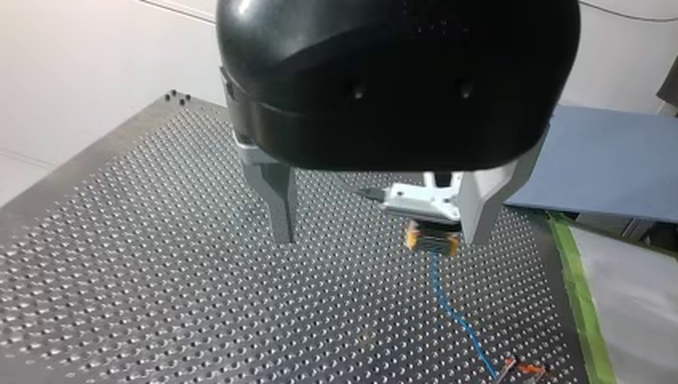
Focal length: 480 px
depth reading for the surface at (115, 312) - 53.1cm
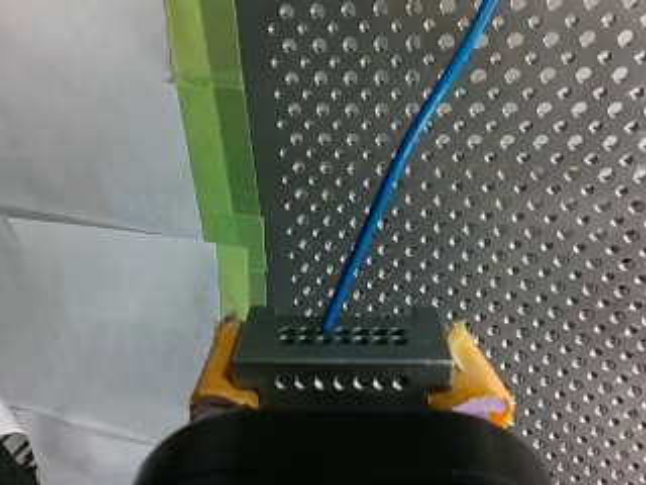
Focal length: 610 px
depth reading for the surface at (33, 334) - 59.3cm
